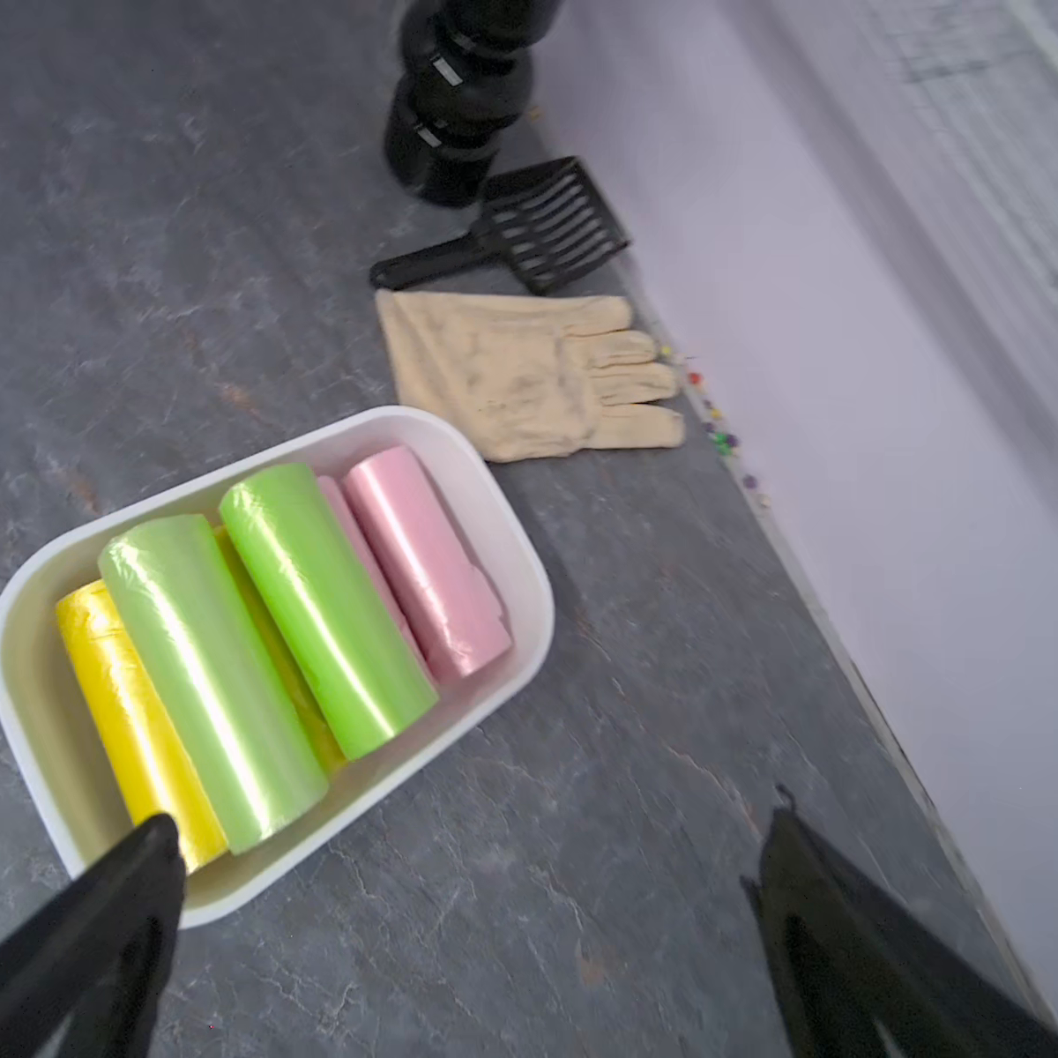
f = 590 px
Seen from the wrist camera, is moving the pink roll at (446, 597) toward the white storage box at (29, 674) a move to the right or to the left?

left

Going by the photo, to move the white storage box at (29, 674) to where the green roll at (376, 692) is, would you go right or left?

right

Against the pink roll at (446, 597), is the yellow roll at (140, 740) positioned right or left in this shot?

left

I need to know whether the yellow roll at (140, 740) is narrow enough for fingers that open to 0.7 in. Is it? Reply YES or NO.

NO

